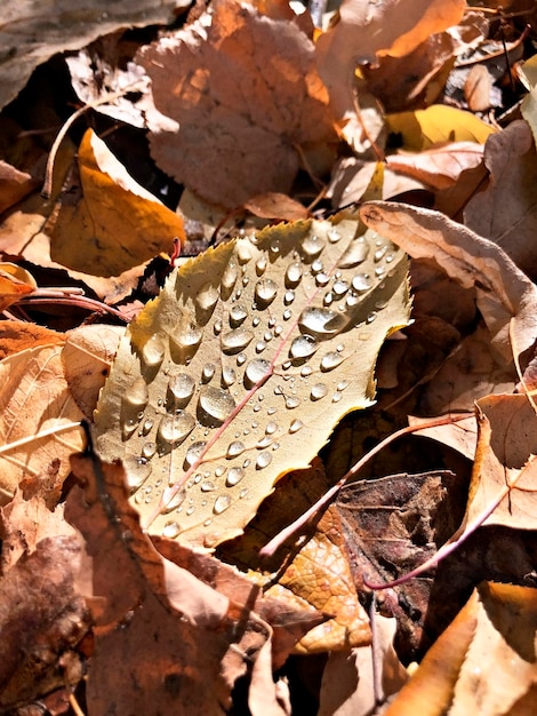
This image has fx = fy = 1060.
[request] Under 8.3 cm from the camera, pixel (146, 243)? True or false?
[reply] False.
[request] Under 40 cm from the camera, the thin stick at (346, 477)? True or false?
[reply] True.
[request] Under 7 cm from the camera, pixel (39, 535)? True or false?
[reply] False.
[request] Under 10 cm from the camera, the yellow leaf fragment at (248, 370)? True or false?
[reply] False.
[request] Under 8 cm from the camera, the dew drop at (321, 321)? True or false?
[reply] False.
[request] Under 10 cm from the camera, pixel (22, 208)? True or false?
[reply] False.
